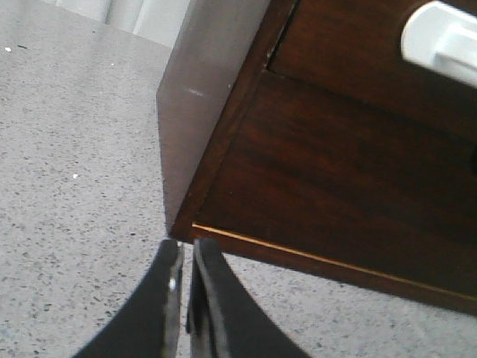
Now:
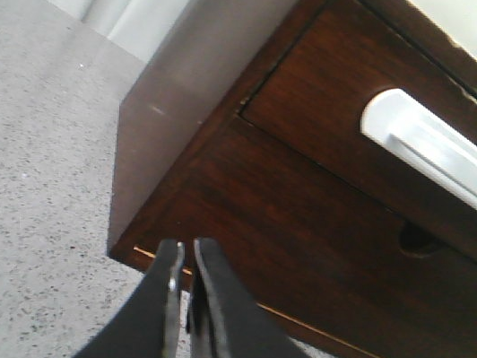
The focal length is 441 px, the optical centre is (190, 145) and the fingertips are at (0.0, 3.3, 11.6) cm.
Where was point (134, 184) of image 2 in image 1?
[181, 165]
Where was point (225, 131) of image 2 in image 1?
[257, 89]
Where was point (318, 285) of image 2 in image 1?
[389, 231]
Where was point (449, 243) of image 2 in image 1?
out of view
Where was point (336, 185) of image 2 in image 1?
[388, 122]
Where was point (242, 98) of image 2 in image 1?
[267, 50]
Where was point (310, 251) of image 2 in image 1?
[374, 197]
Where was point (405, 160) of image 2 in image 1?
[460, 79]
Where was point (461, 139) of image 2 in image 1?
out of view
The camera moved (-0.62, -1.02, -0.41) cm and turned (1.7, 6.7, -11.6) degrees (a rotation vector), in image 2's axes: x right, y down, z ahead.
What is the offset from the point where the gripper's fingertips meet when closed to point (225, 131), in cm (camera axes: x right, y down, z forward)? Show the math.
Same point in image 1: (257, 89)
Lens distortion: small
Without the rotation = (257, 89) rotated by (-1.7, -6.7, 11.6) degrees = (214, 112)
Shift in y = 112 − 131 = -19 px
Pixels from centre = 112 − 145 = -33 px
Depth = (focal length × move down − pixels from centre × move ahead) ÷ shift = (441 × (-1.02) − (-33) × (-0.41)) ÷ (-19) = (-449.82 − 13.53) ÷ (-19) = -463.35 ÷ (-19) = 24.4 cm
Right of the camera = (x − centre x) × depth ÷ focal length = (225 − 190) × 24.4 ÷ 441 = 1.9 cm
Down from the camera = (y − centre y) × depth ÷ focal length = (131 − 145) × 24.4 ÷ 441 = -0.8 cm
From the fingertips = (right, down, depth) − fingertips = (1.9, -0.8, 24.4) − (0.0, 3.3, 11.6) = (1.9, -4.1, 12.8) cm
Is that point where the fingertips would close? no
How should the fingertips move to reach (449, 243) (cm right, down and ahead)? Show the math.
Same point in image 1: out of view, so can't triangulate
Estimated depth ≈ 29.0 cm
Right of the camera ≈ 16.8 cm
Down from the camera ≈ 6.4 cm
From the fingertips = (right, down, depth) − fingertips = (16.8, 6.4, 29.0) − (0.0, 3.3, 11.6) = (16.8, 3.1, 17.4) cm
Is that point where the fingertips would close? no
